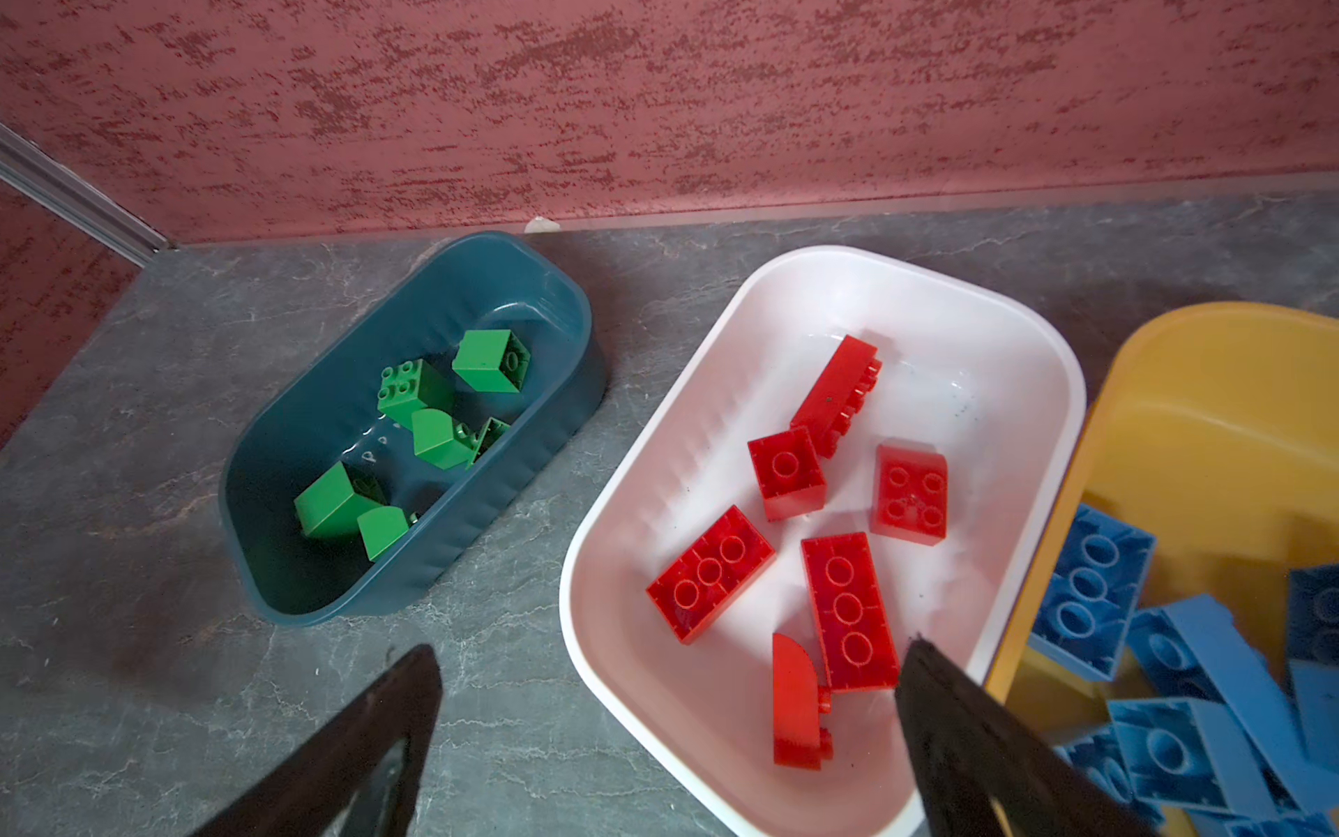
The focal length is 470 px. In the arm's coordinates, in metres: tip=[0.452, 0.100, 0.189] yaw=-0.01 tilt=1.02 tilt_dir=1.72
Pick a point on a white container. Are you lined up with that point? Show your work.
White container: at (978, 390)
Where the gripper would land, going straight down: (740, 692)
Error right in the picture ≈ 0.147 m
Error up in the picture ≈ 0.134 m
Picture right, in the arm's axes = (cos(yaw), sin(yaw)) = (cos(-0.01), sin(-0.01)) = (1.000, -0.010)
Picture up, in the arm's axes = (-sin(yaw), cos(yaw)) = (0.010, 1.000)
Move = error right × picture right + error up × picture up = 0.147 × (1.000, -0.010) + 0.134 × (0.010, 1.000) = (0.148, 0.133) m
New position = tip + move = (0.452, 0.100) + (0.148, 0.133) = (0.600, 0.233) m
Distance to move = √(0.148² + 0.133²) = 0.199 m
Lined up (within 0.02 m)? 0.199 ≥ 0.02, so no
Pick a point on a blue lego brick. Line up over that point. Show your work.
Blue lego brick: at (1104, 559)
Where the gripper would land, going straight down: (740, 692)
Error right in the picture ≈ 0.169 m
Error up in the picture ≈ 0.046 m
Picture right, in the arm's axes = (cos(yaw), sin(yaw)) = (cos(-0.01), sin(-0.01)) = (1.000, -0.010)
Picture up, in the arm's axes = (-sin(yaw), cos(yaw)) = (0.010, 1.000)
Move = error right × picture right + error up × picture up = 0.169 × (1.000, -0.010) + 0.046 × (0.010, 1.000) = (0.169, 0.044) m
New position = tip + move = (0.452, 0.100) + (0.169, 0.044) = (0.621, 0.144) m
Distance to move = √(0.169² + 0.044²) = 0.175 m
Lined up to begin with (within 0.02 m)? 0.175 ≥ 0.02, so no
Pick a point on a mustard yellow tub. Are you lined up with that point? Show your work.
Mustard yellow tub: at (1206, 455)
Where the gripper would land, going straight down: (740, 692)
Error right in the picture ≈ 0.236 m
Error up in the picture ≈ 0.091 m
Picture right, in the arm's axes = (cos(yaw), sin(yaw)) = (cos(-0.01), sin(-0.01)) = (1.000, -0.010)
Picture up, in the arm's axes = (-sin(yaw), cos(yaw)) = (0.010, 1.000)
Move = error right × picture right + error up × picture up = 0.236 × (1.000, -0.010) + 0.091 × (0.010, 1.000) = (0.237, 0.089) m
New position = tip + move = (0.452, 0.100) + (0.237, 0.089) = (0.689, 0.189) m
Distance to move = √(0.237² + 0.089²) = 0.253 m
Lined up (within 0.02 m)? 0.253 ≥ 0.02, so no
